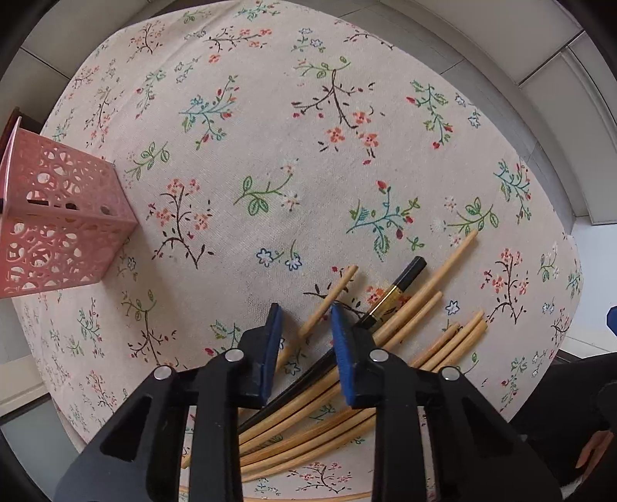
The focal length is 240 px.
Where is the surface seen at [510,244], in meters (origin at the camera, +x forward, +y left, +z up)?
(0.119, -0.137, 0.006)

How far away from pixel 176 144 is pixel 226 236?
75 mm

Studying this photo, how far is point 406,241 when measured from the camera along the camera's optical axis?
122 mm

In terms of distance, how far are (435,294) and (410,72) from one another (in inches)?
5.96

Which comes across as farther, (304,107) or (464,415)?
(304,107)

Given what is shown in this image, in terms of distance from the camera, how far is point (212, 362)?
7.2 centimetres

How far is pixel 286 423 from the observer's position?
12.2cm

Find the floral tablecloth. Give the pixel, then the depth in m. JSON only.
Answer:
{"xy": [270, 185], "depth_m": 0.125}

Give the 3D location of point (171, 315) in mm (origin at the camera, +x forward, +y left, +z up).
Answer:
(128, 87, -39)

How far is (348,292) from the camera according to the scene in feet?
0.406

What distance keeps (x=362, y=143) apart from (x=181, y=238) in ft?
0.389

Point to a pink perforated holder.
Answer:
(58, 224)

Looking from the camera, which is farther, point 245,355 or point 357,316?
point 357,316

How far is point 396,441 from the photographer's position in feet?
0.139

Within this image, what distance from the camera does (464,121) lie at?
119 mm

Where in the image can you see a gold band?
(386, 302)

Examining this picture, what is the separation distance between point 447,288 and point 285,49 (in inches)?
7.58

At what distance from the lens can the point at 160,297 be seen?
0.128 meters

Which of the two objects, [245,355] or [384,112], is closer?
[245,355]

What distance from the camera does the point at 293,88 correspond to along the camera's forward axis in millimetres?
123
